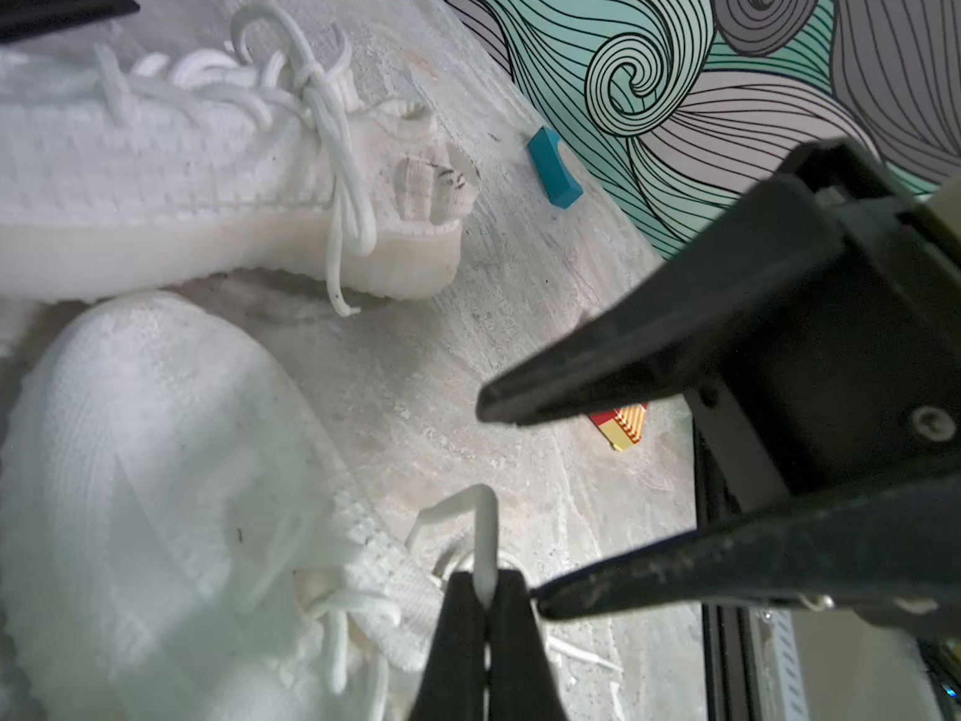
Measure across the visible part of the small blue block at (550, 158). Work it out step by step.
Real size ≈ 8.2 cm
Edge pixels: (538, 131), (570, 205)
Size in pixels = sqrt((570 - 538)^2 + (205 - 131)^2) = 81 px
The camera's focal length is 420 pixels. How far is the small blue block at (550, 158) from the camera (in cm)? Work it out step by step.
Depth = focal length * real size / size in pixels = 420 * 8.2 / 81 = 42.5 cm
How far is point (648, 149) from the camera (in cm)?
57.7
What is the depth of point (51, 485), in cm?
10.6
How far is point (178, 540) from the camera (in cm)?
11.7
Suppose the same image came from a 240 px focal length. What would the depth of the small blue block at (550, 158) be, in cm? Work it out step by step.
Depth = focal length * real size / size in pixels = 240 * 8.2 / 81 = 24.3 cm
